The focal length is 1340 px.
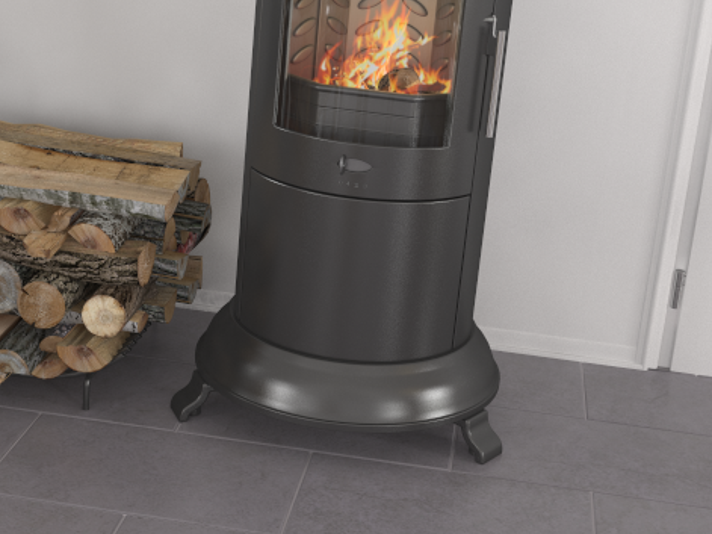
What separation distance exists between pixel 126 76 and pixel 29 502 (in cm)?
107

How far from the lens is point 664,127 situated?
9.11 feet

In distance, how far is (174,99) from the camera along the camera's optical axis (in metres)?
2.90

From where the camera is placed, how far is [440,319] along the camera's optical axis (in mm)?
2421

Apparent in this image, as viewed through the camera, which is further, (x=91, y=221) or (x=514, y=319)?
(x=514, y=319)

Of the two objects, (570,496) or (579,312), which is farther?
(579,312)

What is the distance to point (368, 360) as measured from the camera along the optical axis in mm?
2387

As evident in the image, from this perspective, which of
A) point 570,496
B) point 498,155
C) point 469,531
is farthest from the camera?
point 498,155

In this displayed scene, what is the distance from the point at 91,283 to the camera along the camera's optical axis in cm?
253

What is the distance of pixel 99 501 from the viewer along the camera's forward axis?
86.7 inches

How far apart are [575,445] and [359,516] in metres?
0.53

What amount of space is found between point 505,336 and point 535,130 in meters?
0.47

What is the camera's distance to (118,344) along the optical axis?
2.54 meters

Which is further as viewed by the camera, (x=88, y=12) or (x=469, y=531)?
(x=88, y=12)

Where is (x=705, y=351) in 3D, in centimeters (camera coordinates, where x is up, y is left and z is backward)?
(-18, -76, -292)

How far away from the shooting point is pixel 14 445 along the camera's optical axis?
7.75 feet

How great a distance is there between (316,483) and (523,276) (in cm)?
81

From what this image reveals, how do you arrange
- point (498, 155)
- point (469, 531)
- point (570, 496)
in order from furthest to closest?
point (498, 155)
point (570, 496)
point (469, 531)

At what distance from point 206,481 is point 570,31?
1184 millimetres

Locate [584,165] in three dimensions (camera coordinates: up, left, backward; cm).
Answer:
(21, -48, -282)

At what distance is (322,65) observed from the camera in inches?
88.0

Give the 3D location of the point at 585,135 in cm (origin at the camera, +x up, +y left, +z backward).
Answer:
(28, -48, -280)

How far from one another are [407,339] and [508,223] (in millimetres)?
591
